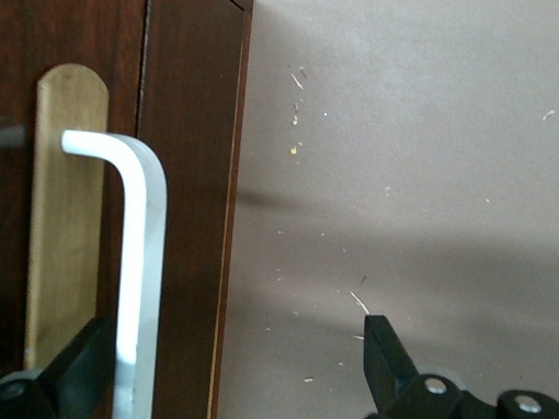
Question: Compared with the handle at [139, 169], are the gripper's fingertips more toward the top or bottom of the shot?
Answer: bottom

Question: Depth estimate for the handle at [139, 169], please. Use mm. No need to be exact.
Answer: 122

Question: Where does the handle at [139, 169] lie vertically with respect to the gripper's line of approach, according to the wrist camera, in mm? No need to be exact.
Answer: up: 66

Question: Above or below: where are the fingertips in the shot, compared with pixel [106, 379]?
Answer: above

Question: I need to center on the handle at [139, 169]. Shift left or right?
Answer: left

